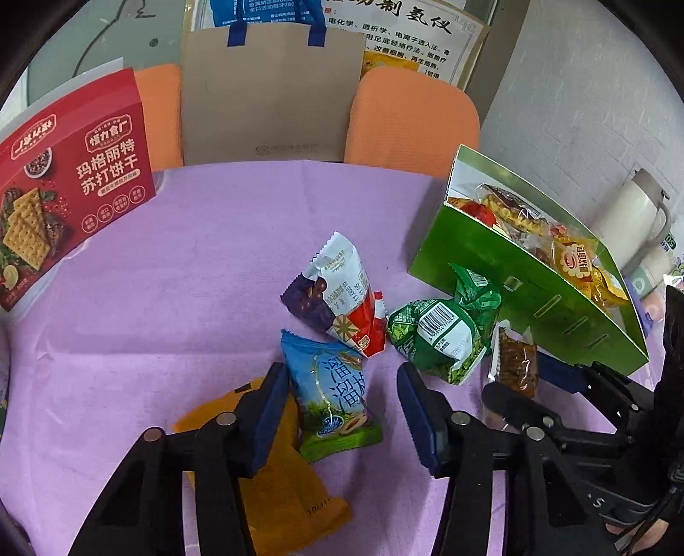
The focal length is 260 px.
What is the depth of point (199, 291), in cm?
15.5
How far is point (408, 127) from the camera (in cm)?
48.1
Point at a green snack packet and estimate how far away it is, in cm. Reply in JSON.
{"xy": [435, 335], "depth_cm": 13.2}
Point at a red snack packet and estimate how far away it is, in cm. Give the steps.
Location: (331, 296)
Opposite edges: (308, 266), (384, 332)
Span in pixels = sqrt((384 - 308)^2 + (332 - 266)^2) = 101 px
Real span ≈ 5.4 cm
Distance from the camera = focal length * real span / span in pixels = 260 * 5.4 / 101 = 13.9 cm
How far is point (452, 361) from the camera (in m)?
0.125
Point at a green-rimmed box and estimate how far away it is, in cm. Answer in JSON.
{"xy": [540, 300], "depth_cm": 15.6}
